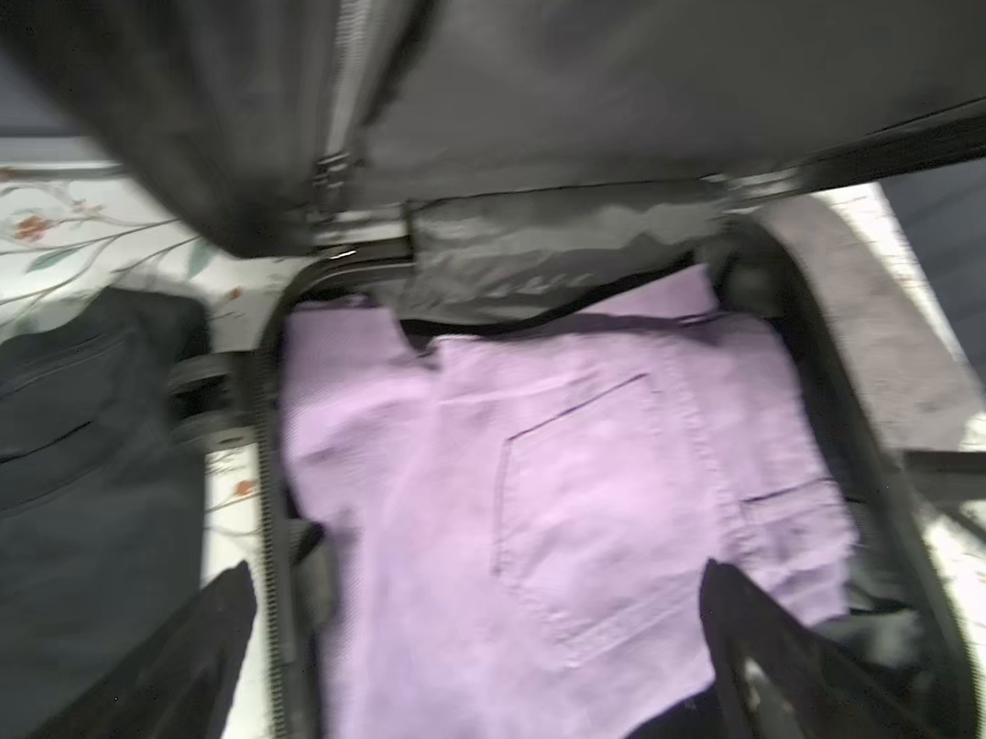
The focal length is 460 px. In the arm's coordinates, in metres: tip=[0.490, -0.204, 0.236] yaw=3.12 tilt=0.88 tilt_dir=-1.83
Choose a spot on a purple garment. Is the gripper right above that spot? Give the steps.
Purple garment: pixel (532, 477)
Where the gripper would land: (388, 558)
Gap right in the image ≈ 0.086 m
Gap up in the image ≈ 0.038 m
Image right, in the arm's axes = (cos(yaw), sin(yaw)) = (cos(3.12), sin(3.12)) = (-1.000, 0.022)
Image up, in the arm's axes = (-sin(yaw), cos(yaw)) = (-0.022, -1.000)
Move = gap right * image right + gap up * image up = 0.086 * (-1.000, 0.022) + 0.038 * (-0.022, -1.000) = (-0.087, -0.036) m
Target = tip + move = (0.490, -0.204) + (-0.087, -0.036) = (0.403, -0.240) m
Length of the move = sqrt((-0.087)^2 + (-0.036)^2) = 0.094 m
Lined up (within 0.02 m)? 0.094 >= 0.02, so no
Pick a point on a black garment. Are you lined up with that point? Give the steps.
Black garment: pixel (11, 523)
Where the gripper would land: (388, 558)
Gap right in the image ≈ -0.175 m
Gap up in the image ≈ 0.014 m
Image right, in the arm's axes = (cos(yaw), sin(yaw)) = (cos(3.12), sin(3.12)) = (-1.000, 0.022)
Image up, in the arm's axes = (-sin(yaw), cos(yaw)) = (-0.022, -1.000)
Move = gap right * image right + gap up * image up = -0.175 * (-1.000, 0.022) + 0.014 * (-0.022, -1.000) = (0.175, -0.018) m
Target = tip + move = (0.490, -0.204) + (0.175, -0.018) = (0.665, -0.222) m
Length of the move = sqrt(0.175^2 + (-0.018)^2) = 0.176 m
Lined up (within 0.02 m)? 0.176 >= 0.02, so no
